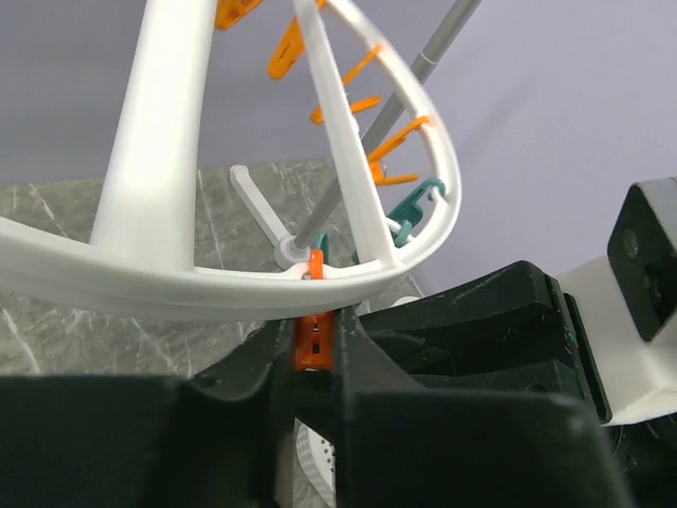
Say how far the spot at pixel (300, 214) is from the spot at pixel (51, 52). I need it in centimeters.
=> Roughly 44.3 centimeters in a straight line.
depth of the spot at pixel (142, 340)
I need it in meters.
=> Somewhere near 0.503 meters.
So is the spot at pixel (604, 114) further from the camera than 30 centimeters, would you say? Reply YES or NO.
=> YES
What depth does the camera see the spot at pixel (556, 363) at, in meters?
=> 0.138 meters.
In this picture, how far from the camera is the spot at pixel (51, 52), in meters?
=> Roughly 0.425 meters from the viewpoint.
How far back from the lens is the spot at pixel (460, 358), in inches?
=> It's 6.9 inches away.
